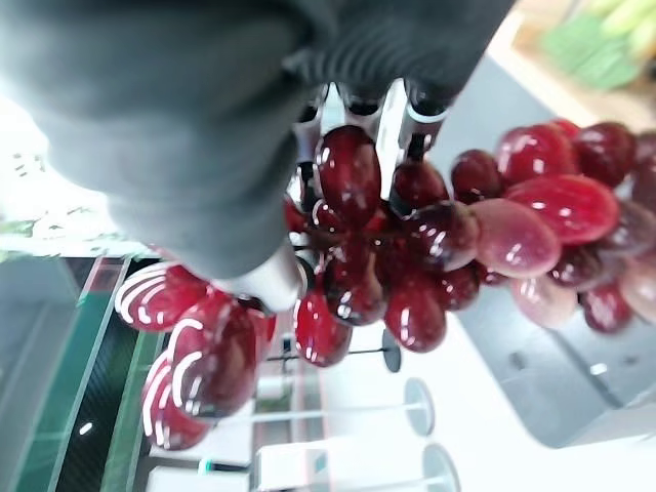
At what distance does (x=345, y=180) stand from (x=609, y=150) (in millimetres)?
109

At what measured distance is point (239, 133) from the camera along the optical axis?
5.4 centimetres

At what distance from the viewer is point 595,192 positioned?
11.0cm

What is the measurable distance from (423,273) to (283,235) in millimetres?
64

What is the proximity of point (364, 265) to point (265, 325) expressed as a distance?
0.04 m

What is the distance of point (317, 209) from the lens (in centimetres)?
13.1

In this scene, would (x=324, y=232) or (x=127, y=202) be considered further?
(x=324, y=232)

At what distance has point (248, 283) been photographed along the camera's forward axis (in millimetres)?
88

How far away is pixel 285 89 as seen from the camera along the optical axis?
57 millimetres

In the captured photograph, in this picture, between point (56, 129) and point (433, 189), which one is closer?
point (56, 129)

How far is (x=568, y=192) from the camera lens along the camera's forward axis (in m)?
0.11

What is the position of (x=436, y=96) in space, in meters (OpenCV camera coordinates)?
(0.034, -0.046, 0.090)

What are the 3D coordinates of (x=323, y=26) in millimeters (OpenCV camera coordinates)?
(2, -38, 53)

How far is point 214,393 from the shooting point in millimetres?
94

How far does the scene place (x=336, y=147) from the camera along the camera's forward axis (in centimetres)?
11.7

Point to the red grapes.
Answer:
(410, 256)

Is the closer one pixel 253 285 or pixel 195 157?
pixel 195 157

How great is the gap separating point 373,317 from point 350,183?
0.05m
